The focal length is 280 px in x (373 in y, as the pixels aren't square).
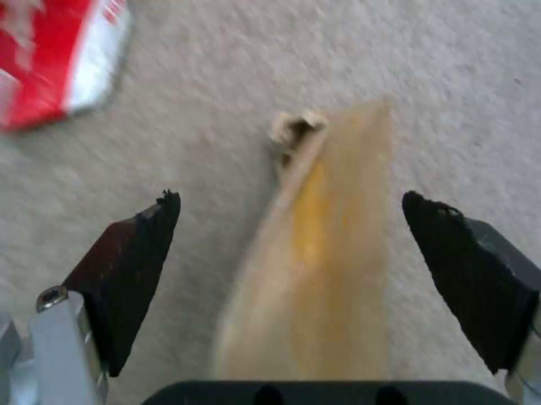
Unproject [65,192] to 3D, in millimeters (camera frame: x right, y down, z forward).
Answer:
(-110, -4, 147)

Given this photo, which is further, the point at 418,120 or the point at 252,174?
the point at 418,120

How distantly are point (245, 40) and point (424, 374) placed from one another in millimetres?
214

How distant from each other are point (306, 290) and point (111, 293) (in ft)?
0.380

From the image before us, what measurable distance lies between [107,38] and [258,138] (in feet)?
0.357

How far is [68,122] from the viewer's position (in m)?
0.161

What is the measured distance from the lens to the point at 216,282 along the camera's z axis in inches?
6.00

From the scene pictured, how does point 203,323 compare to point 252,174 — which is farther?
point 252,174

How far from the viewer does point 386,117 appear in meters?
0.226

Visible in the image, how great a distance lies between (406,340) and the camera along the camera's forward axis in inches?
6.67

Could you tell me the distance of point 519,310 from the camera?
7.1 cm

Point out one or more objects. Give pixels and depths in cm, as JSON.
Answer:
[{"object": "brown paper scrap", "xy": [315, 248], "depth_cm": 17.6}, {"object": "carton", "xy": [51, 57], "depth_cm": 15.8}]

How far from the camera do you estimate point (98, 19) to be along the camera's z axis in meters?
0.175

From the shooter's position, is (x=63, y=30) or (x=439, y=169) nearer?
(x=63, y=30)

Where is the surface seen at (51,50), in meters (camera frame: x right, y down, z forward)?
(-0.127, -0.067, 0.159)

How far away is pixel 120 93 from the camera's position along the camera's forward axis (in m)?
0.176

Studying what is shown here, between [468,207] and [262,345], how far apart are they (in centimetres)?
18.2

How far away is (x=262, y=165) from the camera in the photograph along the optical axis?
0.604 ft
